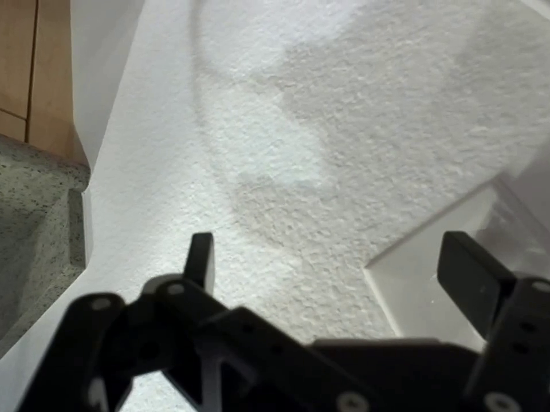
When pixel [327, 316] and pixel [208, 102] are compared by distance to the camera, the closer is pixel [327, 316].
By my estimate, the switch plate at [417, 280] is 18 cm from the camera.
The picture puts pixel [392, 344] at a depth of 10 cm.
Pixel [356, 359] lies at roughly 9 cm from the camera.
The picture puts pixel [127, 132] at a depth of 45 cm.
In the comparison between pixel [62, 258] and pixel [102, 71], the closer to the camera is pixel [62, 258].
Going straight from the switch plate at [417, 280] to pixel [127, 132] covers 37 cm.
